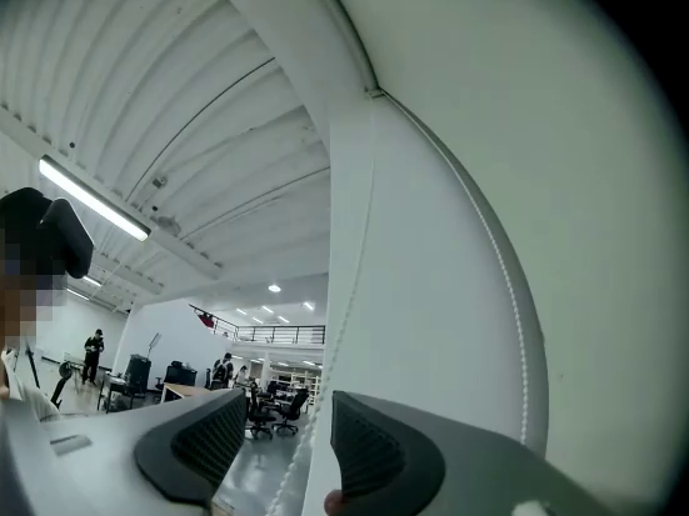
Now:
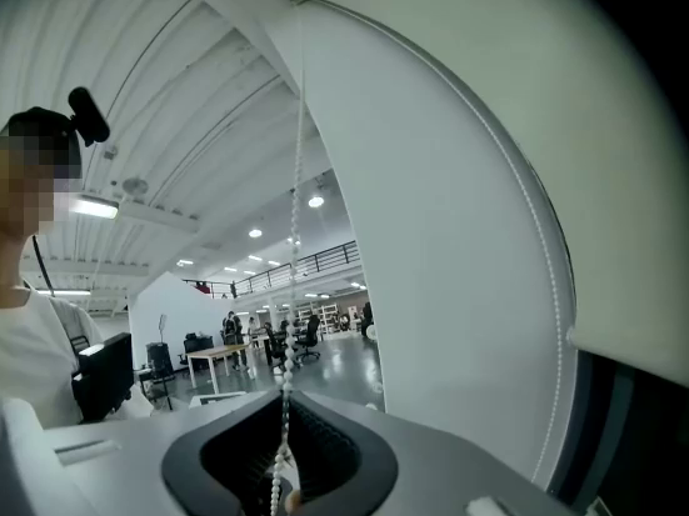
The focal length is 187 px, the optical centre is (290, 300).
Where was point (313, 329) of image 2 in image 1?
[299, 402]
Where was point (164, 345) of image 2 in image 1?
[148, 362]
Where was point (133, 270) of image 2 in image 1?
[147, 284]
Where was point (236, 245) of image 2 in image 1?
[254, 293]
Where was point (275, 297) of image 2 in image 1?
[273, 354]
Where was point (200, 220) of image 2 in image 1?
[223, 270]
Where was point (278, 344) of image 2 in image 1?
[258, 407]
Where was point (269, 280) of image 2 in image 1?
[273, 335]
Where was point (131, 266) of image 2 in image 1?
[147, 280]
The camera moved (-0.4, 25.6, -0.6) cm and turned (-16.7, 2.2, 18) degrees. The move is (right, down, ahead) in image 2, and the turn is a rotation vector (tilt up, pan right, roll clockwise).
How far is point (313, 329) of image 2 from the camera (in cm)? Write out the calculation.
Match in image 1: (299, 402)
Lens distortion: too large to triangulate
Estimated depth ≈ 407.8 cm
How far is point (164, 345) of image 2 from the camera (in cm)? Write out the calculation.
Match in image 1: (148, 362)
Lens distortion: too large to triangulate
Estimated depth ≈ 365.0 cm
